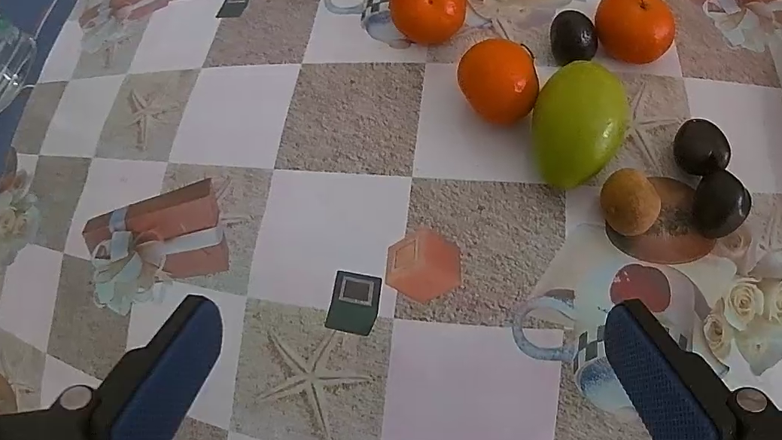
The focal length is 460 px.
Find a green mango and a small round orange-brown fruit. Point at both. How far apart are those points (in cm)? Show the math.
Green mango: pixel (579, 120), depth: about 16.8 cm
Small round orange-brown fruit: pixel (628, 199), depth: about 16.3 cm
Offset across the image: about 3.6 cm
Depth offset = 16.8 - 16.3 = 0.5 cm
Straight-line distance = sqrt(offset across the image^2 + depth offset^2) = sqrt(3.6^2 + 0.5^2) = 3.6 cm
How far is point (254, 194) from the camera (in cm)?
21.0
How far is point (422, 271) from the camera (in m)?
0.183
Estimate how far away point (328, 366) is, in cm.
17.2
